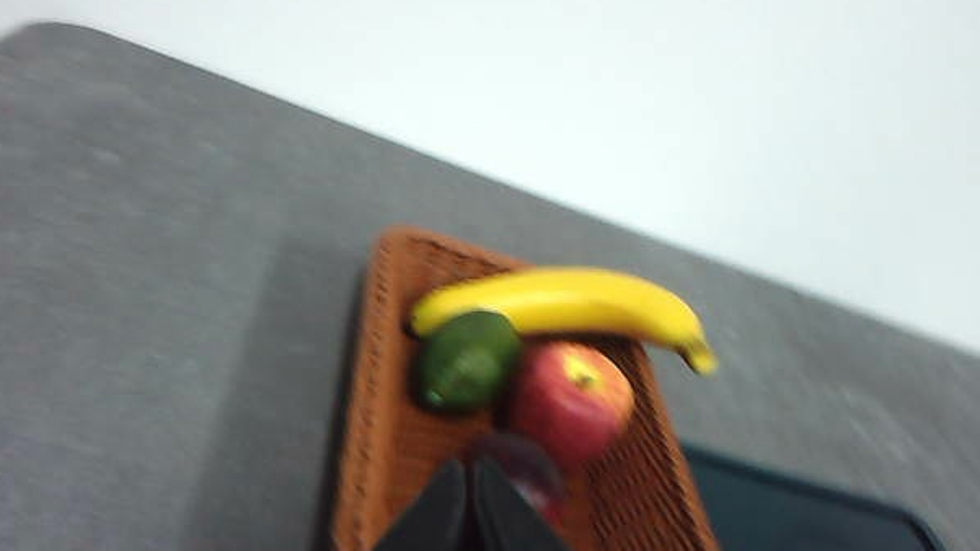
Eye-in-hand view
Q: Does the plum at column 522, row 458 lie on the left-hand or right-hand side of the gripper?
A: right
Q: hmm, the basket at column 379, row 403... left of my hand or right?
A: left
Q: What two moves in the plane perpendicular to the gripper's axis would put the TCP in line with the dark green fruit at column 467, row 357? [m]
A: 0.003 left, then 0.107 down
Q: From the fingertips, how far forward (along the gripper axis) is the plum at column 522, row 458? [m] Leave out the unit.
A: 0.207
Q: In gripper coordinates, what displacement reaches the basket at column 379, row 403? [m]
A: 0.046 left, then 0.103 down, then 0.219 forward
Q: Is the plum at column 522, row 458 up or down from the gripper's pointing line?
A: down
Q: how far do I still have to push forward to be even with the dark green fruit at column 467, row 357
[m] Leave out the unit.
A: 0.282
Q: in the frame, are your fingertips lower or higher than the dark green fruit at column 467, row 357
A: lower
